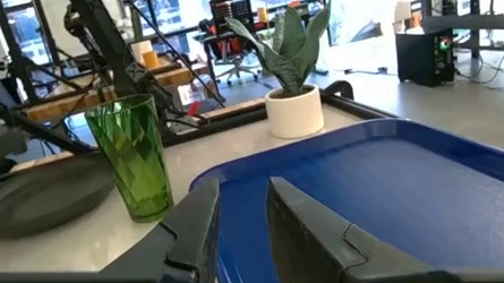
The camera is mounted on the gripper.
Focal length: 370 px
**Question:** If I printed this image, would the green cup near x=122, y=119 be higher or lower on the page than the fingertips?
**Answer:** higher

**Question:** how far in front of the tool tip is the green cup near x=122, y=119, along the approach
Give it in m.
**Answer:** about 0.341 metres

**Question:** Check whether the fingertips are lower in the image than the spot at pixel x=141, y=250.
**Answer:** no

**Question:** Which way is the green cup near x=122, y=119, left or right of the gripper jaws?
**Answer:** left

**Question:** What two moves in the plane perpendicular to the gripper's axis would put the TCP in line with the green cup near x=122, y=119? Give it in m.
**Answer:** left 0.127 metres and down 0.084 metres

